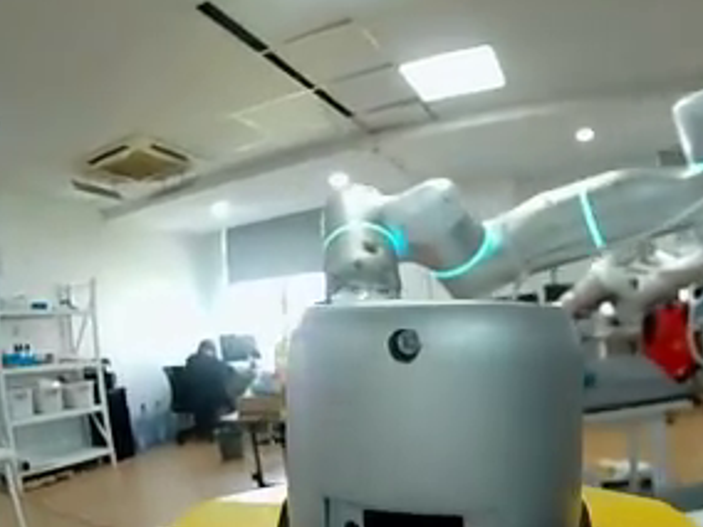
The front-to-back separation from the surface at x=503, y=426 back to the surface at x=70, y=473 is 3.90 m.
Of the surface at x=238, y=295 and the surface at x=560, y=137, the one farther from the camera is the surface at x=238, y=295.
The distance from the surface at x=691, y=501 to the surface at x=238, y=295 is 5.43 m.
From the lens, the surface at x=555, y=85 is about 3.46 m away.
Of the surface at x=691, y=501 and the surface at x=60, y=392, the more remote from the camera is the surface at x=60, y=392.
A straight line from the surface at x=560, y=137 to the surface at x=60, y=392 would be 5.01 m long.
